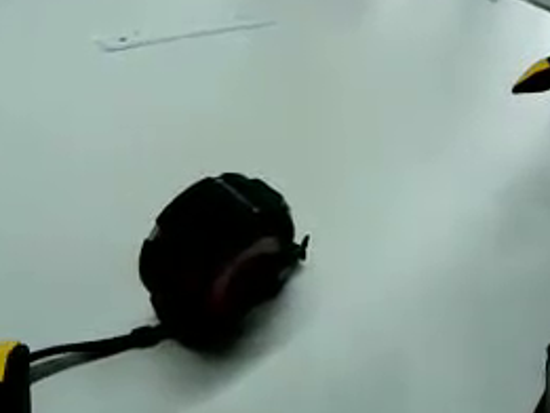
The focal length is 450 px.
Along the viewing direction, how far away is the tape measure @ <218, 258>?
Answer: About 20.5 cm.
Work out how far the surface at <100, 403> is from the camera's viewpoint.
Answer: About 20.7 cm.
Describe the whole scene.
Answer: A dark tape measure with a cord strap rests on a smooth, pale surface, casting a soft shadow. A thin, light-coloured strip lies near the top left. Yellow and black gripper parts show at the left and right edges.
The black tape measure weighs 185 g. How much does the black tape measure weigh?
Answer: 185 g
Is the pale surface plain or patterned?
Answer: Plain
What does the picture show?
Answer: A dark, rounded tape measure with a wrist strap lies on a pale grey-white surface, with yellow and black gripper parts at the edges.
